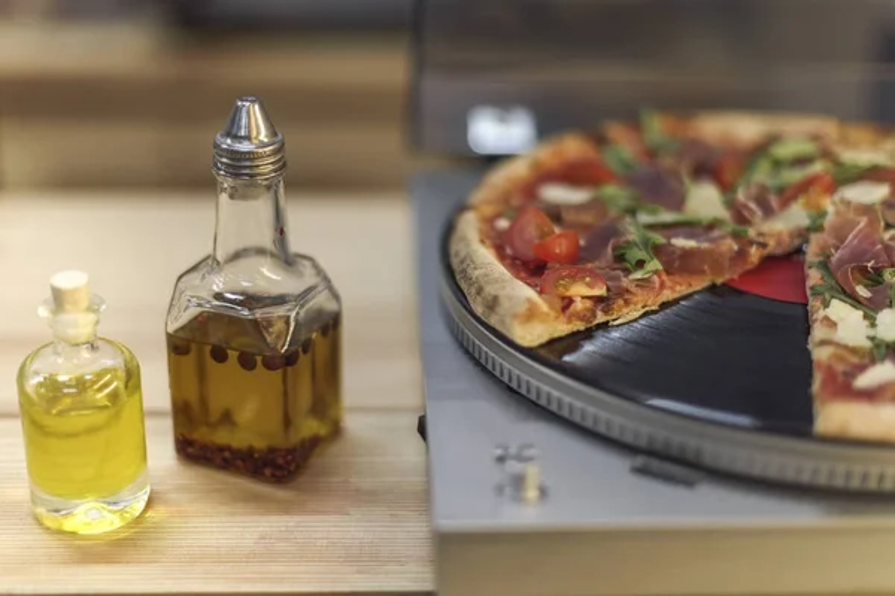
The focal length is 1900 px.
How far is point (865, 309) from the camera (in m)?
0.86
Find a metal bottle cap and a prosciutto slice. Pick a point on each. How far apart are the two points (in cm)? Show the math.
Metal bottle cap: at (249, 143), depth ≈ 81.8 cm
Prosciutto slice: at (862, 264), depth ≈ 89.1 cm
Offset across the image ≈ 28.5 cm
Depth offset = 89.1 − 81.8 = 7.3 cm
Distance = √(offset across the image² + depth offset²) = √(28.5² + 7.3²) = 29.4 cm
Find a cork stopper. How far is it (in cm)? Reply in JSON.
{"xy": [72, 307], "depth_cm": 78.5}
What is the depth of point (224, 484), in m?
0.85
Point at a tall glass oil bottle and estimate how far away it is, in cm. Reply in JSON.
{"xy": [252, 324], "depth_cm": 83.8}
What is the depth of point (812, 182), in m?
1.01
